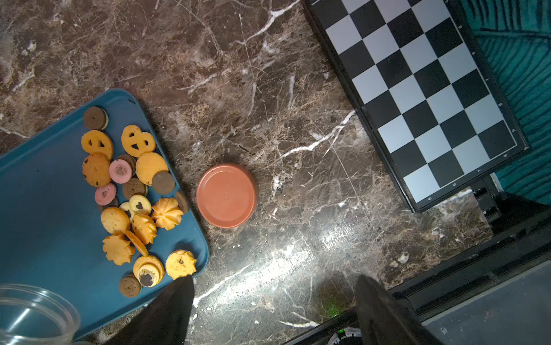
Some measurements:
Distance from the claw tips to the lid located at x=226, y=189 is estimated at 18 cm.
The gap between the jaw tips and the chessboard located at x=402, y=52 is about 28 cm.
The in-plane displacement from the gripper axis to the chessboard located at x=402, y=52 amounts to 15 cm to the right and 11 cm up.
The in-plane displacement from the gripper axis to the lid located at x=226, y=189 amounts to 6 cm to the left and 4 cm down.
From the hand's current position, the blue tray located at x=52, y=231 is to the left.
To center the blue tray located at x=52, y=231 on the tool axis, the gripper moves 33 cm to the left and 11 cm down.
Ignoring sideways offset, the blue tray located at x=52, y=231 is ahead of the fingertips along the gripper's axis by 16 cm.
